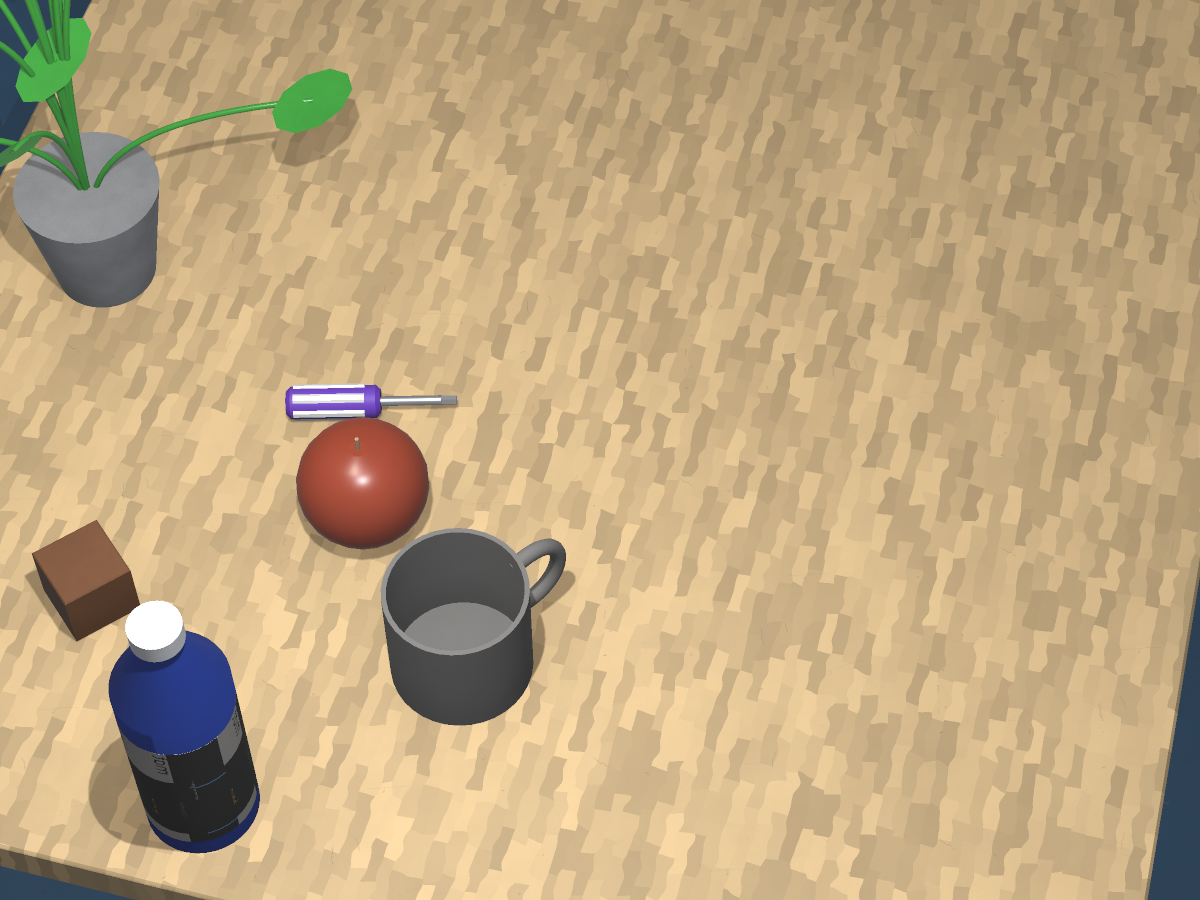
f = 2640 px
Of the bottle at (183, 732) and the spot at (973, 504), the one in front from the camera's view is the bottle at (183, 732).
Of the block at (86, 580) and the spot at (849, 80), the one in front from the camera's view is the block at (86, 580).
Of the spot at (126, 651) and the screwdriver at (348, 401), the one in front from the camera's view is the spot at (126, 651).
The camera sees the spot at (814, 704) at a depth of 159 cm.
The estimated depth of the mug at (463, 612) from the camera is 162 cm.
